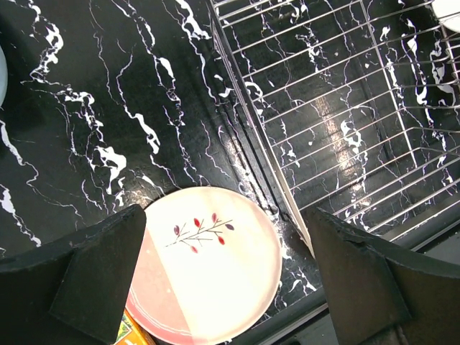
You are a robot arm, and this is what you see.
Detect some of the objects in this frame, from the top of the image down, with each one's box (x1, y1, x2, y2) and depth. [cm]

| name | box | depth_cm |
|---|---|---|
| metal wire dish rack | [208, 0, 460, 243] | 38.7 |
| pink ceramic plate | [126, 187, 282, 345] | 36.1 |

